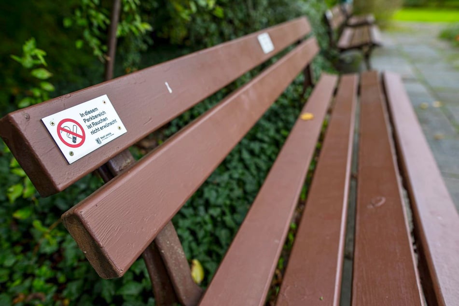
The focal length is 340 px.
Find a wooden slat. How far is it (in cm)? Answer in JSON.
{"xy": [173, 173], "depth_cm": 82.7}
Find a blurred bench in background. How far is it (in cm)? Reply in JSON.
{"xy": [352, 32], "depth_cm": 474.1}
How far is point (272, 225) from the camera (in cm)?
100.4
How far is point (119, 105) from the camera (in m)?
0.767
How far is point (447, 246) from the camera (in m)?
0.925
